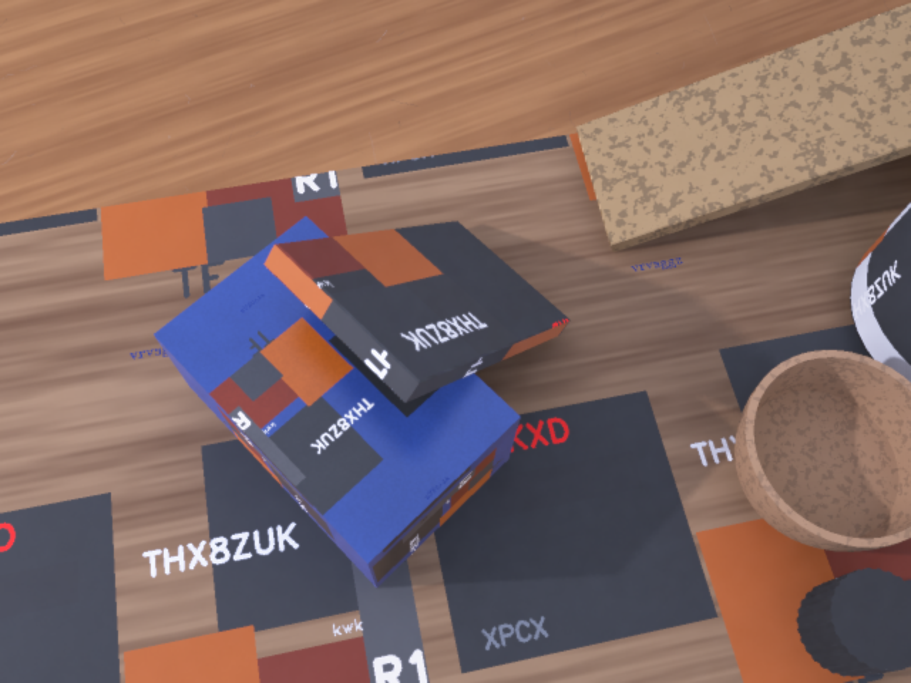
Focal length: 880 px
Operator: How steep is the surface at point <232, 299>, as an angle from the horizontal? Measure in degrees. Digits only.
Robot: 0
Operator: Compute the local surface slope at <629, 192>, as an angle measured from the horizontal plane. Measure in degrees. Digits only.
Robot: 22
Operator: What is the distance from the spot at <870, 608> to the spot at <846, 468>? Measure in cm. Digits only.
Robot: 5
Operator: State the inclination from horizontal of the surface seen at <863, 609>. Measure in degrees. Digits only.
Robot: 0
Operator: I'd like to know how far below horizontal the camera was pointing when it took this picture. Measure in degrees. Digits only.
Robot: 66
